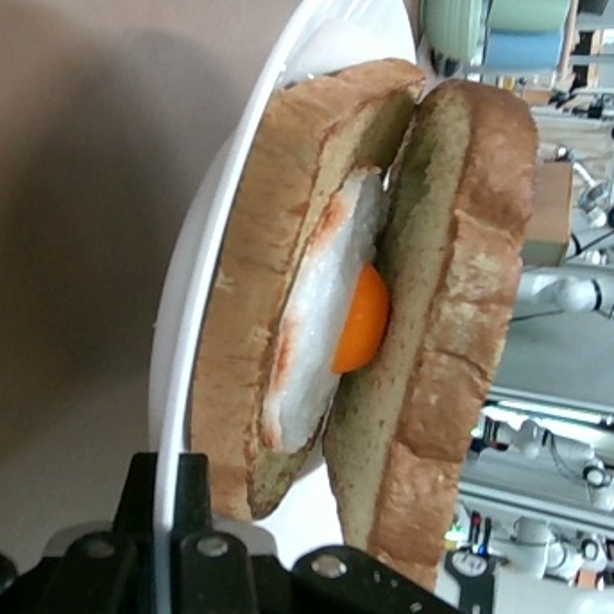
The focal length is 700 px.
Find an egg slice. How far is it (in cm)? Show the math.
Location: (341, 246)
Edge pixels: (281, 449), (361, 169)
Size in the image = √((361 - 281)² + (449 - 169)²) = 291 px
Actual size ≈ 7.6 cm
Distance = focal length · actual size / size in the image = 700 · 7.6 / 291 = 18.3 cm
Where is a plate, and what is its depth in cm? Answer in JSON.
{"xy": [353, 18], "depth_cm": 20.1}
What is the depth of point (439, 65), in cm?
91.8
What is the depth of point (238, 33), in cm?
30.0
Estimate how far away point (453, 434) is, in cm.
16.4
